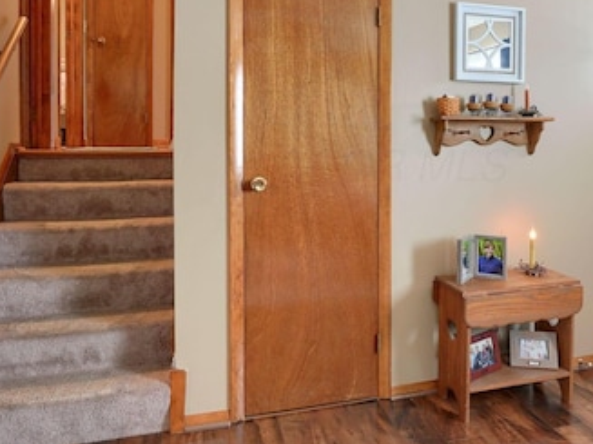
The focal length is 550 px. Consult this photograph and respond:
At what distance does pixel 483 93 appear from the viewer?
2574mm

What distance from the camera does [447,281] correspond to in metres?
2.51

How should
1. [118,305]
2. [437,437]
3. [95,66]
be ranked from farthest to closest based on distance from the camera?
[95,66], [118,305], [437,437]

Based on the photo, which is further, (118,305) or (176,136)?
(118,305)

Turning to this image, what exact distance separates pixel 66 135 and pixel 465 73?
122 inches

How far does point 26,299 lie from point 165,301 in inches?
23.1

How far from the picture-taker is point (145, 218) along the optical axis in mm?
3218

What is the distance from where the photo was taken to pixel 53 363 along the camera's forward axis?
8.53 ft

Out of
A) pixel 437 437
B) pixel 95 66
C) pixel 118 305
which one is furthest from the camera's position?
pixel 95 66

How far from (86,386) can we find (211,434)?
21.2 inches

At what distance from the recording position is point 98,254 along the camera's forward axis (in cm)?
301

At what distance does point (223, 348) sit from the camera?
2.52 meters

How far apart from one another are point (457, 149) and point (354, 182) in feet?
1.82

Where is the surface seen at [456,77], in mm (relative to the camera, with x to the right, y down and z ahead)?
(777, -706, 2516)

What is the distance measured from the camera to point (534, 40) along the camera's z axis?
259cm

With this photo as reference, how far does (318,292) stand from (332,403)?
20.5 inches

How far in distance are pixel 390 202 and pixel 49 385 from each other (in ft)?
5.26

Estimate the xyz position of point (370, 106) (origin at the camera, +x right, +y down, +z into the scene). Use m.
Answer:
(0.35, -0.54, 2.49)

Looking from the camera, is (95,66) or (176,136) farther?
(95,66)

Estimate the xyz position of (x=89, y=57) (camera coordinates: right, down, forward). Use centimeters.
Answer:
(-168, -140, 480)

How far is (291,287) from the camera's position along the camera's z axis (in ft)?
8.34

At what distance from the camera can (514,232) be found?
270 centimetres

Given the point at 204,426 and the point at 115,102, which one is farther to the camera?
the point at 115,102
